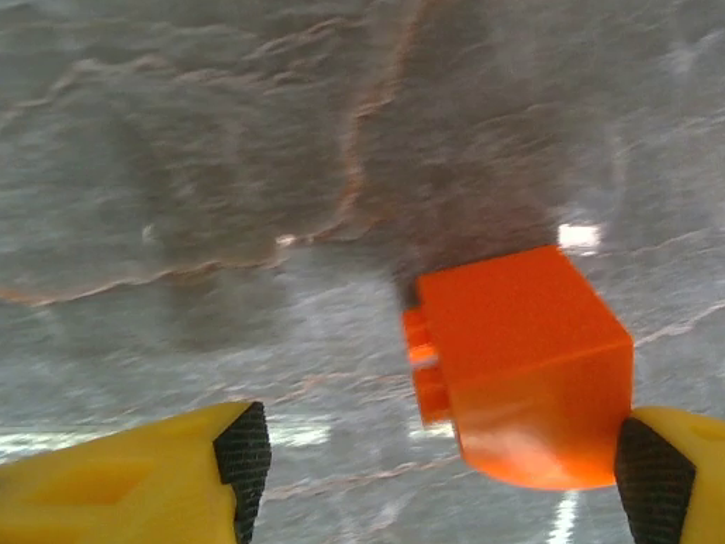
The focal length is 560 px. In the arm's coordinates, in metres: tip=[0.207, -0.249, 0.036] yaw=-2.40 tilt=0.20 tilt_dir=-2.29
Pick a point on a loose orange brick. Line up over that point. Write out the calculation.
Loose orange brick: at (521, 357)
Where the gripper would land: (443, 429)
Offset right in the picture ~ 0.011 m
Offset up in the picture ~ 0.018 m
Picture right, in the arm's axes = (cos(yaw), sin(yaw)) = (cos(-2.40), sin(-2.40)) = (-0.737, -0.675)
Picture up, in the arm's axes = (-sin(yaw), cos(yaw)) = (0.675, -0.737)
Move = offset right * picture right + offset up * picture up = 0.011 * (-0.737, -0.675) + 0.018 * (0.675, -0.737) = (0.004, -0.021) m
New position = tip + move = (0.207, -0.249) + (0.004, -0.021) = (0.211, -0.270) m
Length of the move = sqrt(0.004**2 + (-0.021)**2) = 0.021 m
Lined up to begin with (within 0.02 m)? 0.021 >= 0.02, so no
